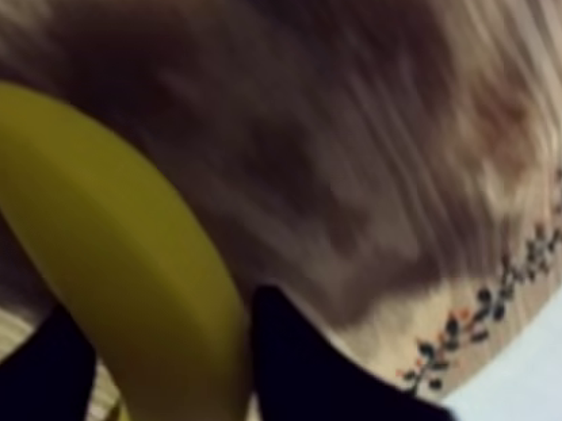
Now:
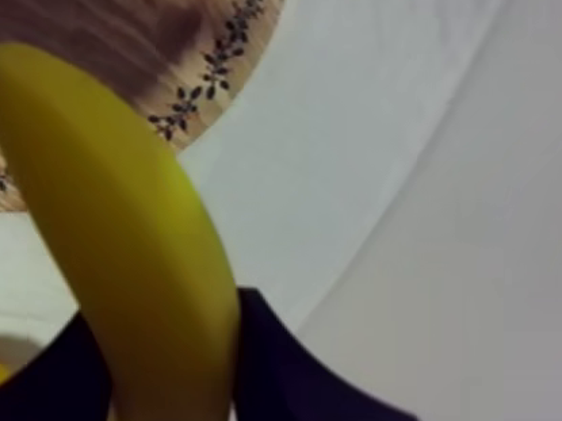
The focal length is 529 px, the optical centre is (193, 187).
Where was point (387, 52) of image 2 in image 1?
out of view
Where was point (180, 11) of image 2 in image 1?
[401, 269]
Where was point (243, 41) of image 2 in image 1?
[496, 324]
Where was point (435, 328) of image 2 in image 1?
out of view
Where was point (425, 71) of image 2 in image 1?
out of view
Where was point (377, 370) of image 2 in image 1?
out of view
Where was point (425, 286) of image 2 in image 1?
out of view
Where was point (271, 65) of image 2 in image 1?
[518, 337]
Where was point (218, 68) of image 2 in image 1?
[437, 366]
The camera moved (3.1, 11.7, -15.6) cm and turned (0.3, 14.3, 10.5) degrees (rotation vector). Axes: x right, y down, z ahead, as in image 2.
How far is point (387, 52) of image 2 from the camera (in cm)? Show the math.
Match in image 1: out of view, so can't triangulate
Depth ≈ 36.8 cm
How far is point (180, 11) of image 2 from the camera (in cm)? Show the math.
Match in image 1: (401, 269)
Lens distortion: too large to triangulate
Depth ≈ 29.3 cm
